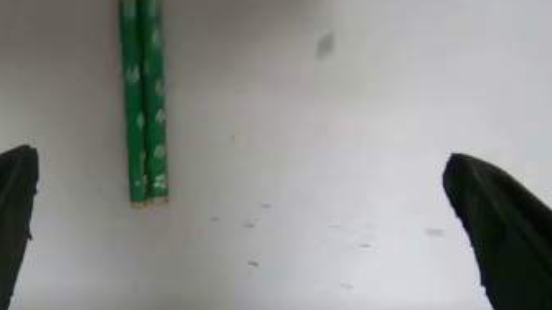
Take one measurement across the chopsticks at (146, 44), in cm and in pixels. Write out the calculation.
True size ≈ 1.5 cm
Edge pixels: (122, 45), (163, 44)
Apparent size = √((163 − 122)² + (45 − 44)²) = 41 px
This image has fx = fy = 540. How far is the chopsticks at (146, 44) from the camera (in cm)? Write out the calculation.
Depth = focal length × true size ÷ apparent size = 540 × 1.5 ÷ 41 = 19.8 cm
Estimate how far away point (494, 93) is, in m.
0.232
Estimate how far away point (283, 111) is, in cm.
22.0
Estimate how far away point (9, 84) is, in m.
0.199
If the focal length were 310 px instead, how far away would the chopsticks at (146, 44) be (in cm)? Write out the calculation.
Depth = focal length × true size ÷ apparent size = 310 × 1.5 ÷ 41 = 11.3 cm
